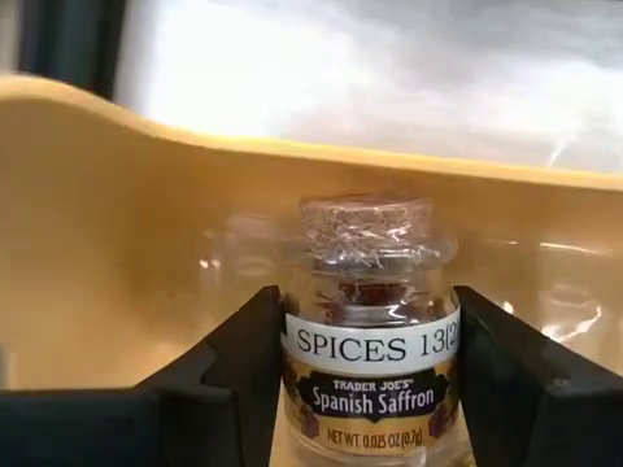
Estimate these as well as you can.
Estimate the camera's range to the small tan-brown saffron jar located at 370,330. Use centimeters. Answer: The small tan-brown saffron jar located at 370,330 sits 7.7cm from the camera.
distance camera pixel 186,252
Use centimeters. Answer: From the viewpoint of this photo, pixel 186,252 is 12.6cm away.
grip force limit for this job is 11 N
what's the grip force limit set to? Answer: 11 N
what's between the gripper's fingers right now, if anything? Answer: a small clear spice jar with a cork stopper is between the black fingers.
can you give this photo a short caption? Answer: gripper at a saffron jar by a yellow bin wall
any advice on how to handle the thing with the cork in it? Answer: grip it gently around the body and keep it upright, since it looks like glass.
